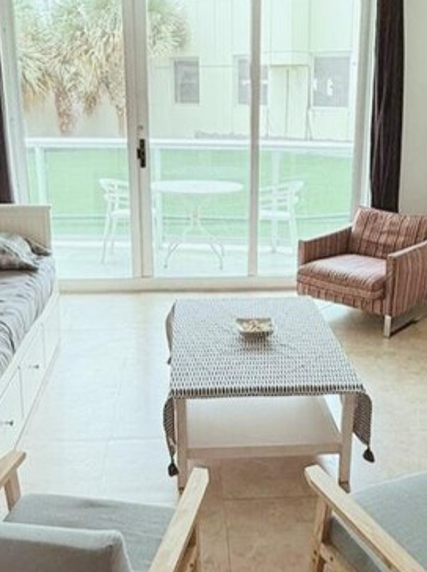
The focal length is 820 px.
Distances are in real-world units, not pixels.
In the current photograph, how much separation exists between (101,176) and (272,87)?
1423 mm

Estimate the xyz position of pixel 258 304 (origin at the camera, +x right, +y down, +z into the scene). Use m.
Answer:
(0.23, 0.10, 4.19)

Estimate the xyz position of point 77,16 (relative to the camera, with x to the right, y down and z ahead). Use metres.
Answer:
(-0.92, -1.80, 6.15)

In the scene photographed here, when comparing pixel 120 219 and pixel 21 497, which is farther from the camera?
pixel 120 219

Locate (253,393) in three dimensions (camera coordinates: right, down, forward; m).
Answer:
(0.15, 0.41, 3.10)

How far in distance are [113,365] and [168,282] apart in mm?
1817

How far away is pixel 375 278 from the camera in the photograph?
517 cm

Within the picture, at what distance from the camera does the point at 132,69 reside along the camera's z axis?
622cm

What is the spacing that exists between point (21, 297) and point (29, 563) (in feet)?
8.96

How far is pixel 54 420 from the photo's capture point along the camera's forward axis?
394cm

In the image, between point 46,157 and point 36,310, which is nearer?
point 36,310

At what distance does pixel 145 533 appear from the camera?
7.00 ft

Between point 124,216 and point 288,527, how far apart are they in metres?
3.91

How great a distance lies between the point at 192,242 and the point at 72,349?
6.04ft

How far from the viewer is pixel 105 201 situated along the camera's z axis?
6448mm

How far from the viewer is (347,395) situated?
10.4ft

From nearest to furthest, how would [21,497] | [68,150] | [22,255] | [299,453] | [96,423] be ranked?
[21,497], [299,453], [96,423], [22,255], [68,150]

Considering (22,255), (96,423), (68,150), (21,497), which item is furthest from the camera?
(68,150)

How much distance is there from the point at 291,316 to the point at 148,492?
1.20m

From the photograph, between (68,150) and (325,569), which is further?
(68,150)

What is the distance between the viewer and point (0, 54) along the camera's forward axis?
607cm

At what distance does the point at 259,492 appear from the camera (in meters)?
3.18

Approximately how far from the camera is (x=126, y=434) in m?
3.76
